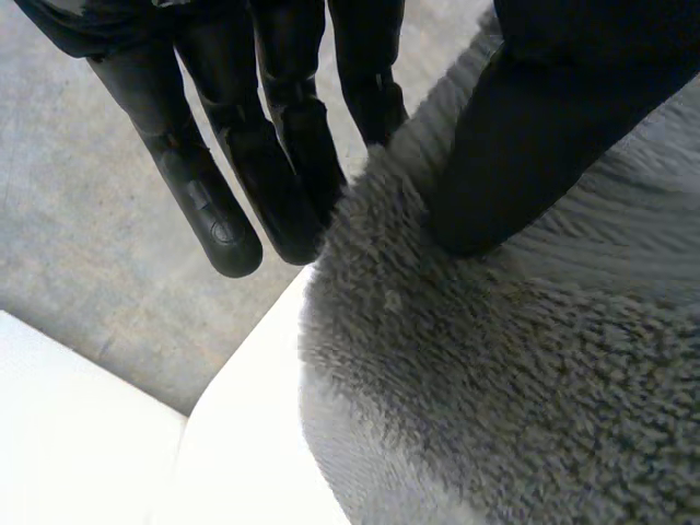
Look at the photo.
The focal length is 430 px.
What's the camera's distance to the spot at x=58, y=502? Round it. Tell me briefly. The camera is 15in from the spot at x=58, y=502.
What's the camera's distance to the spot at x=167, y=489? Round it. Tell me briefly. The camera is 17in from the spot at x=167, y=489.
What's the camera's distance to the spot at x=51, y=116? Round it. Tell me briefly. The camera is 19in from the spot at x=51, y=116.
